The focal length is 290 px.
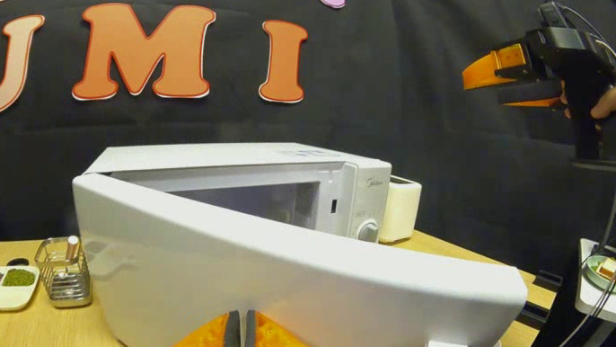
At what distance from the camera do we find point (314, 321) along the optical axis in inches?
4.76

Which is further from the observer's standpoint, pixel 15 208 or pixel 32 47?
pixel 15 208

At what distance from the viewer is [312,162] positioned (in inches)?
14.76

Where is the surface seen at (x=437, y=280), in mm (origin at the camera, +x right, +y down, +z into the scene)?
(55, 47, 102)

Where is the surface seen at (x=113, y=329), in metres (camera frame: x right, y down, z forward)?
(-0.234, 0.224, 0.248)

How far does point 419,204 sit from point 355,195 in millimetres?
885

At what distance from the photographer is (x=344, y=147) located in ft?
3.410

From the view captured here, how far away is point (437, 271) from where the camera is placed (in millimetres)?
108

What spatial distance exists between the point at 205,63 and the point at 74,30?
39.0 centimetres

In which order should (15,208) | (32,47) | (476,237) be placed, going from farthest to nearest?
(476,237)
(15,208)
(32,47)

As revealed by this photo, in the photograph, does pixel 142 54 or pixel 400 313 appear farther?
pixel 142 54

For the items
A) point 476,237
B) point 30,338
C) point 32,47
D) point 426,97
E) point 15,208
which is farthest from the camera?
point 426,97

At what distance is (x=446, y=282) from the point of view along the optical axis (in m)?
0.100

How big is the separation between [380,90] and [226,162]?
96.2cm

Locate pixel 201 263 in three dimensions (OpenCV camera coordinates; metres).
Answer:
(-0.057, 0.056, 0.142)

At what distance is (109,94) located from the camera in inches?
22.14

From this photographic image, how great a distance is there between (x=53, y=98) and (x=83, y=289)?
53.4 cm

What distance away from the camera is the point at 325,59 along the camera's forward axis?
948mm

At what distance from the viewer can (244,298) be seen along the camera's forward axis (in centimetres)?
13.3

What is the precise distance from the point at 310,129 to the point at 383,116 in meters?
0.381

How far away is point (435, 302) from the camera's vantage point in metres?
0.098

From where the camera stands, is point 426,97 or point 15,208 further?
point 426,97

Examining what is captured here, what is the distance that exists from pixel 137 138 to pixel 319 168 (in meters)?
0.514
